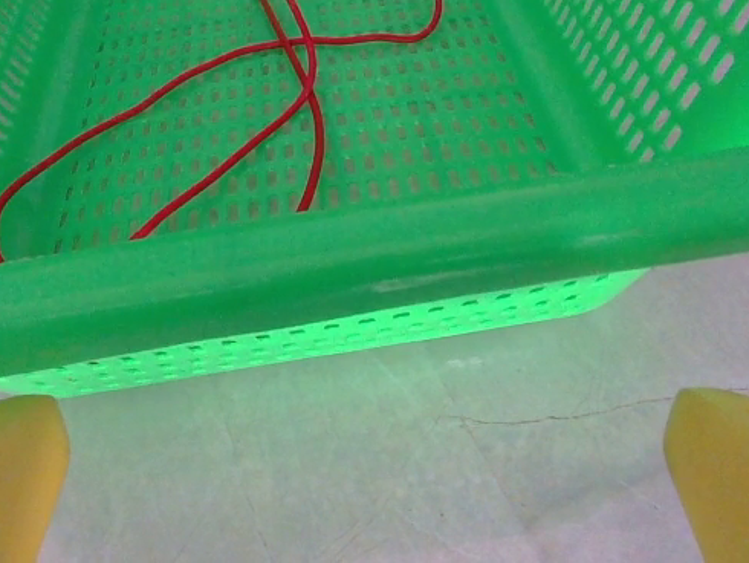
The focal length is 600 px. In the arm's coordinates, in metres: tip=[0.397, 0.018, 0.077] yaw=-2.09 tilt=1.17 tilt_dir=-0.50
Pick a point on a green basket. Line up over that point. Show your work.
Green basket: at (625, 100)
Going straight down, the gripper lands at: (382, 524)
Error right in the picture ≈ 0.082 m
Error up in the picture ≈ 0.111 m
Picture right, in the arm's axes = (cos(yaw), sin(yaw)) = (cos(-2.09), sin(-2.09)) = (-0.496, -0.868)
Picture up, in the arm's axes = (-sin(yaw), cos(yaw)) = (0.868, -0.496)
Move = error right × picture right + error up × picture up = 0.082 × (-0.496, -0.868) + 0.111 × (0.868, -0.496) = (0.056, -0.126) m
Goal = tip + move = (0.397, 0.018) + (0.056, -0.126) = (0.453, -0.108) m
Length of the move = √(0.056² + (-0.126)²) = 0.138 m
Lined up already (within 0.02 m)? 0.138 ≥ 0.02, so no
